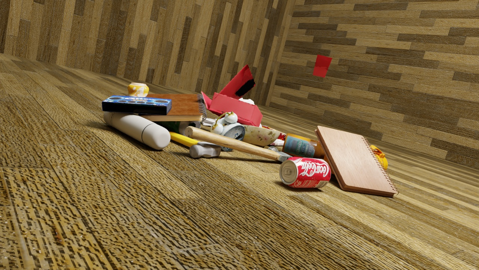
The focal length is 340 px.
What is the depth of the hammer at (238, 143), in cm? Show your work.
Edges: (185, 130), (288, 158)
Physical size across the line of sight ≈ 26.1 cm
Size in pixels = sqrt((288 - 185)^2 + (158 - 130)^2) = 107 px
Distance from the camera = focal length * physical size / size in pixels = 340 * 26.1 / 107 = 82.9 cm
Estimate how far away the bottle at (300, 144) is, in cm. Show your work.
Edges: (284, 142), (324, 153)
Physical size across the line of sight ≈ 13.0 cm
Size in pixels = sqrt((324 - 284)^2 + (153 - 142)^2) = 41 px
Distance from the camera = focal length * physical size / size in pixels = 340 * 13.0 / 41 = 107.8 cm
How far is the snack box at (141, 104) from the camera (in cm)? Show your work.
Edges: (101, 102), (171, 107)
Physical size across the line of sight ≈ 17.0 cm
Size in pixels = sqrt((171 - 101)^2 + (107 - 102)^2) = 70 px
Distance from the camera = focal length * physical size / size in pixels = 340 * 17.0 / 70 = 82.6 cm
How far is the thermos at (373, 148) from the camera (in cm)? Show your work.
Edges: (324, 159), (385, 155)
Physical size across the line of sight ≈ 18.2 cm
Size in pixels = sqrt((385 - 324)^2 + (159 - 155)^2) = 61 px
Distance from the camera = focal length * physical size / size in pixels = 340 * 18.2 / 61 = 101.4 cm
